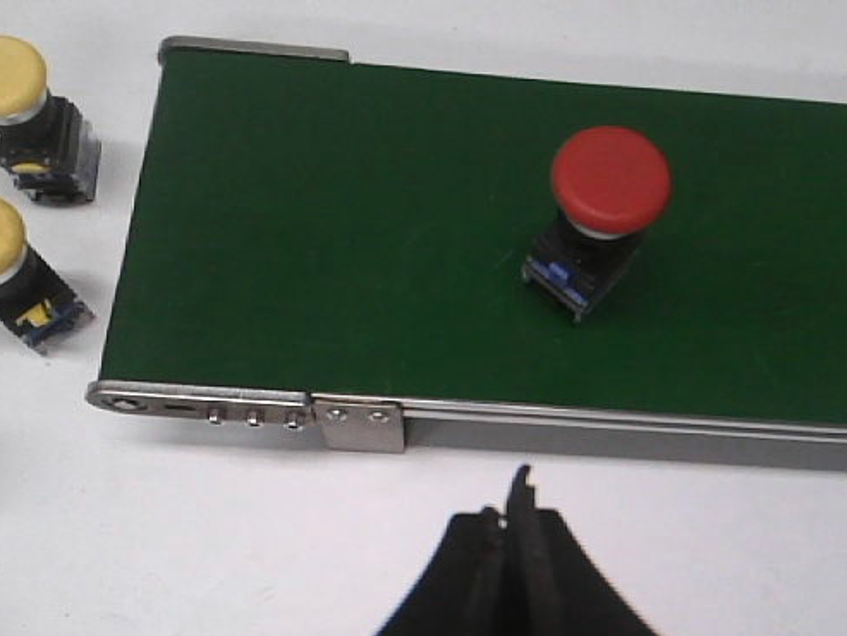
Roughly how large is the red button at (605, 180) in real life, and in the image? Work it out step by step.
True size ≈ 3.7 cm
Edges: (552, 180), (669, 180)
Size in the image = 669 − 552 = 117 px
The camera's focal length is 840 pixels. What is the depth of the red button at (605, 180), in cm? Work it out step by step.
Depth = focal length × true size / size in the image = 840 × 3.7 / 117 = 26.6 cm
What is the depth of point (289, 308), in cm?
32.2
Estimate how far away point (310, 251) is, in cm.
33.1
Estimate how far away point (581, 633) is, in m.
0.081
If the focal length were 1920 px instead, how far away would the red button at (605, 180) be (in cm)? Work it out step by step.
Depth = focal length × true size / size in the image = 1920 × 3.7 / 117 = 60.7 cm
